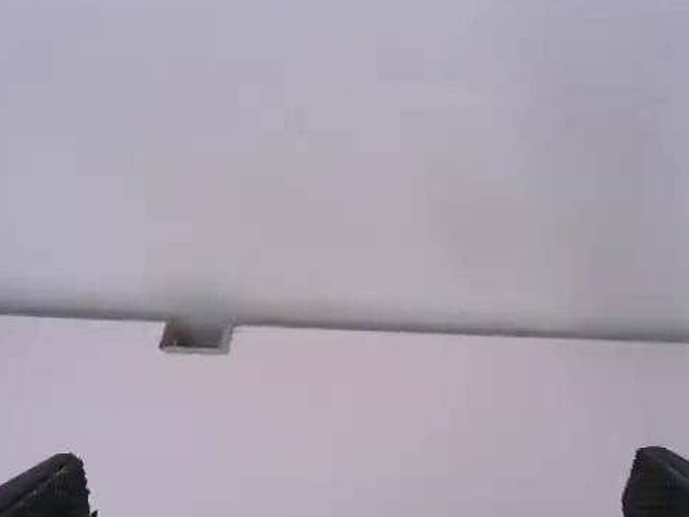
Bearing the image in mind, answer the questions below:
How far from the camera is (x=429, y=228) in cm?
42.8

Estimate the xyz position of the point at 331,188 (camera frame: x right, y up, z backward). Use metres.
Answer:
(-0.009, 0.050, -0.412)

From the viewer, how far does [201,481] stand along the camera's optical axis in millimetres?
426

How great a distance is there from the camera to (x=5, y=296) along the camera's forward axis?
22.40 inches

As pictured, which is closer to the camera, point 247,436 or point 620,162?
point 620,162

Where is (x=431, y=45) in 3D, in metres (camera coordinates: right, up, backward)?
(0.049, 0.121, -0.324)

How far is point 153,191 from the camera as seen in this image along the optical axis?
1.432ft

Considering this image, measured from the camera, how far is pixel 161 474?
17.01 inches

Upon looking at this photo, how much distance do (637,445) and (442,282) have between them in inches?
7.52

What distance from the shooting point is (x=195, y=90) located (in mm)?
365

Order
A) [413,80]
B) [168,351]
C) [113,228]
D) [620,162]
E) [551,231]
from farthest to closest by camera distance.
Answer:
[168,351]
[113,228]
[551,231]
[620,162]
[413,80]

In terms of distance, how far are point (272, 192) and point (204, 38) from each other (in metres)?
0.121

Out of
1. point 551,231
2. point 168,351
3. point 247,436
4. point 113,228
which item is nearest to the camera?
point 551,231

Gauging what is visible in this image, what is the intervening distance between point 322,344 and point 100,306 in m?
0.232

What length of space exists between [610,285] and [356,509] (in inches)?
10.33

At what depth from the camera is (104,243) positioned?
0.490 metres

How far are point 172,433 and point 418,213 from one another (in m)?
0.262

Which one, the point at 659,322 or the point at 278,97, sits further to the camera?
the point at 659,322

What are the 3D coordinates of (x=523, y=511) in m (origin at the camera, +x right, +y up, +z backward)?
(0.126, -0.178, -0.388)

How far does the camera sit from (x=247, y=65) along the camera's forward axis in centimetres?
34.8

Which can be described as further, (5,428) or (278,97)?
(5,428)

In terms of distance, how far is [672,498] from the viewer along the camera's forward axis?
79mm

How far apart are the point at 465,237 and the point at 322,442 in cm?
19.3
